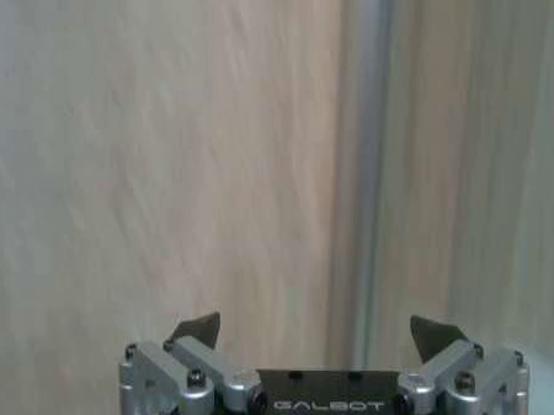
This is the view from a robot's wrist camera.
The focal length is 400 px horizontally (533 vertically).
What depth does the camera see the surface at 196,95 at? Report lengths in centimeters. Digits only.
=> 32.3
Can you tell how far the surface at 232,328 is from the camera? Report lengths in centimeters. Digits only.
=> 37.7
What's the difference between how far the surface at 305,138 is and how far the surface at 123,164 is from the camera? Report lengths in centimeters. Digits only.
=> 11.5
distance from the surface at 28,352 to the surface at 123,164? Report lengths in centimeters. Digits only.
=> 10.9
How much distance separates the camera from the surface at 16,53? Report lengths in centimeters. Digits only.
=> 24.0
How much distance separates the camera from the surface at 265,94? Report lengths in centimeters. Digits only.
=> 36.7
